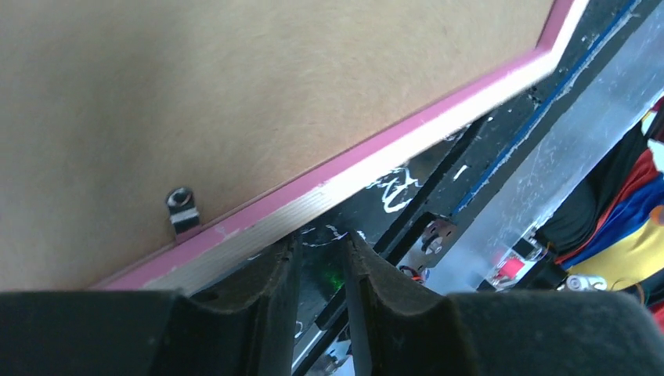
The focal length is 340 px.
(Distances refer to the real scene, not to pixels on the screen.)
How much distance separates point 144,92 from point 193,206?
4.1cm

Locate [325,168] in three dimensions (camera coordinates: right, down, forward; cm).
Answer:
(0.0, -0.9, 13.5)

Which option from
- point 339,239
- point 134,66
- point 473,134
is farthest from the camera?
point 473,134

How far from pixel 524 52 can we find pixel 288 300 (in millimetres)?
177

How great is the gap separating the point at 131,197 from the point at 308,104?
6.0cm

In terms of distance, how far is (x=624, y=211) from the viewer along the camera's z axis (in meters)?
0.858

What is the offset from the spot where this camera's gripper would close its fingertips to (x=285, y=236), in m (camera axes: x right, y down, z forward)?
(-0.013, 0.000, -0.017)

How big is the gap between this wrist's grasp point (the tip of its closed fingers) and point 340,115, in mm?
52

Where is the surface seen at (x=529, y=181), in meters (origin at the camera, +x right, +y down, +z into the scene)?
(0.233, -0.011, 0.384)

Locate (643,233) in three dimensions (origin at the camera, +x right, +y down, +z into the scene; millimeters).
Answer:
(787, 105, 828)

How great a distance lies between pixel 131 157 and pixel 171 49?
0.030 metres

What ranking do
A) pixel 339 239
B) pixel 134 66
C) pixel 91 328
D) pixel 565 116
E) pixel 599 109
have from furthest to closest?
pixel 599 109 > pixel 565 116 > pixel 339 239 > pixel 134 66 > pixel 91 328

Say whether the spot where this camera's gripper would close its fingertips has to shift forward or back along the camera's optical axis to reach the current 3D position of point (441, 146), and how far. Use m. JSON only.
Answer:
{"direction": "forward", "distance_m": 0.047}

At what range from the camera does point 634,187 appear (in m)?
0.877

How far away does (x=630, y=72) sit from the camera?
36.2 cm

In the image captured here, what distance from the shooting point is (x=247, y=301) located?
0.067 metres

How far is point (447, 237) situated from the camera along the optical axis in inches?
11.99

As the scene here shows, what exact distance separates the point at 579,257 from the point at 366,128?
1.006 m

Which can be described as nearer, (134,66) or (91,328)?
(91,328)

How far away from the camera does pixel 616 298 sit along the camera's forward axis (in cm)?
3.3

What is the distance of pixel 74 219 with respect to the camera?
0.290 feet

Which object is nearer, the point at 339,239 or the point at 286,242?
the point at 286,242

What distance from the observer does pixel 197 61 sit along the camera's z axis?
0.273 feet

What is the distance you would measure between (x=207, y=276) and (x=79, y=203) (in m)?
0.050

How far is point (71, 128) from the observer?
76 millimetres

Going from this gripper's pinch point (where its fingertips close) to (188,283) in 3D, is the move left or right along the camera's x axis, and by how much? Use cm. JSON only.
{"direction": "left", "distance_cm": 4.6}

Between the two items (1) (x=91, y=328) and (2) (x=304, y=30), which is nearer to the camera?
(1) (x=91, y=328)
